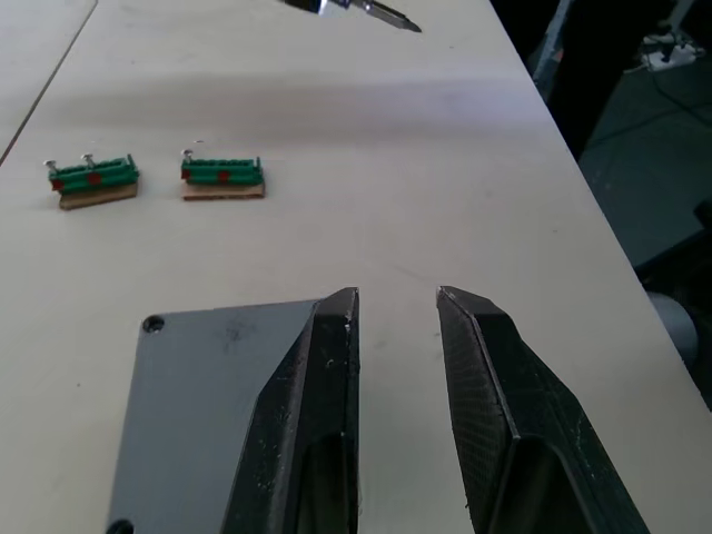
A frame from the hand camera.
Question: Report the depth value at the spot at column 337, row 364. Measure in centimeters.
Answer: ~6.8 centimetres

Question: How far is the spot at column 105, row 184 to the spot at column 337, row 364 in centimeters?
Answer: ~24.5 centimetres

Question: So is the spot at column 189, row 439 further from the camera than 10 centimetres, would you say? (Y/N)
Answer: Y

